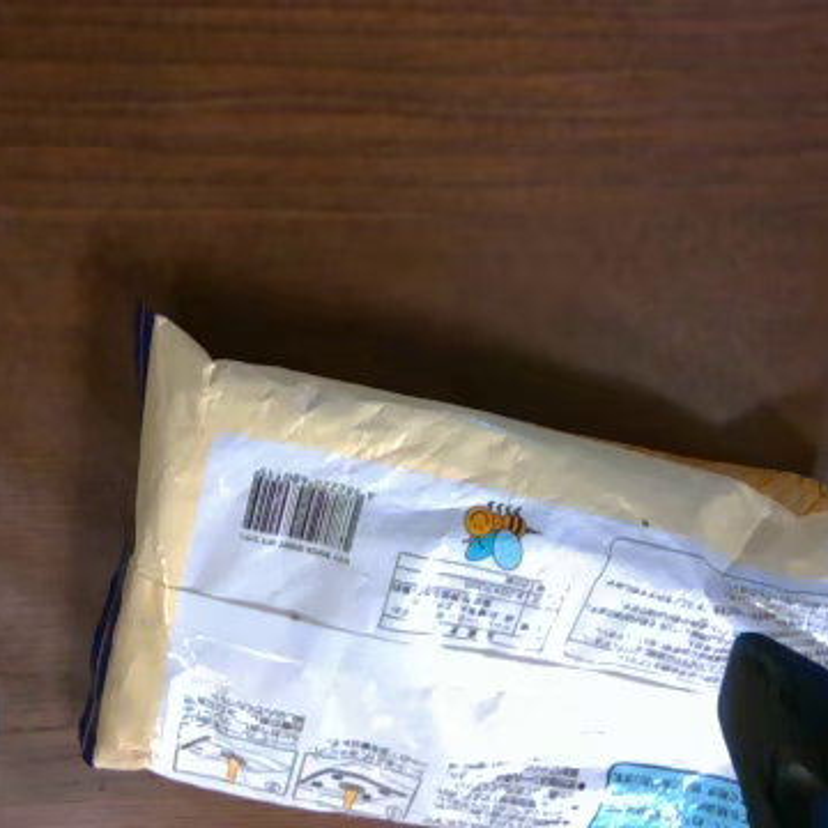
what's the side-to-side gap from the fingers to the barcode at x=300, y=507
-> Left by 1.3 centimetres
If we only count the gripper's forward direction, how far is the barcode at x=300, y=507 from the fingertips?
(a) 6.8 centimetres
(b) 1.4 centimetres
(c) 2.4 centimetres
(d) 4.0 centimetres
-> (a)
